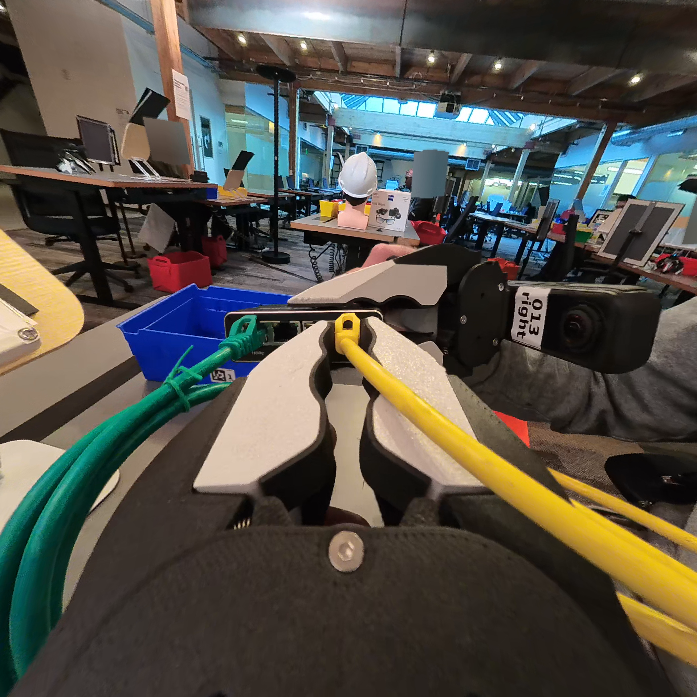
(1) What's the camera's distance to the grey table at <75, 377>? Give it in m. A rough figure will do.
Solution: About 0.5 meters
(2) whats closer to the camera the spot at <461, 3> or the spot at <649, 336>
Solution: The spot at <649, 336>
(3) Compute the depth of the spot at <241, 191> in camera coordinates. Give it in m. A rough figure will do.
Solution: About 3.6 meters
